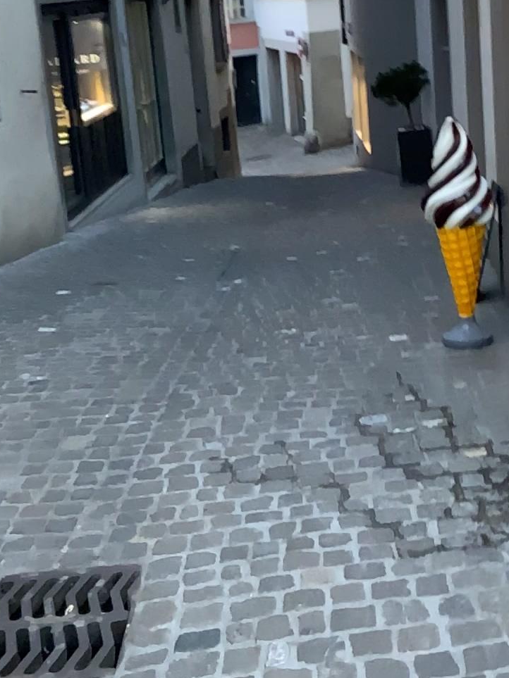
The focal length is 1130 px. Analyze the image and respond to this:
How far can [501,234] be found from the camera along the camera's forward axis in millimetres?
4745

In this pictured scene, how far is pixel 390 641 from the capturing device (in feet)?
7.96

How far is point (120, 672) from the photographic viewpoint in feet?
8.21

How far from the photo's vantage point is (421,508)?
3020 mm

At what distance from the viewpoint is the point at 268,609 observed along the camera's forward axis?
8.70ft

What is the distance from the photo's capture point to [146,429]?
3.90m

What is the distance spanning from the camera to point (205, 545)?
119 inches
